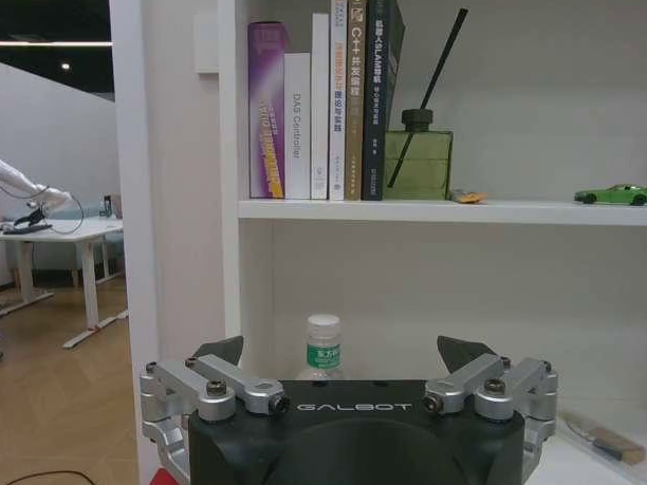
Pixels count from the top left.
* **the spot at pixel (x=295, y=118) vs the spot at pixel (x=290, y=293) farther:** The spot at pixel (x=290, y=293).
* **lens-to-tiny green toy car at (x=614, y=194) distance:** 19.4 in.
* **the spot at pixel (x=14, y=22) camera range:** 193.5 in.
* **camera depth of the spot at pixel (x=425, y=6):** 24.9 in.
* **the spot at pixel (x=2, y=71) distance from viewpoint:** 138.9 in.
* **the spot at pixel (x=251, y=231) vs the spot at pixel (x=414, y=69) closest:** The spot at pixel (x=251, y=231).
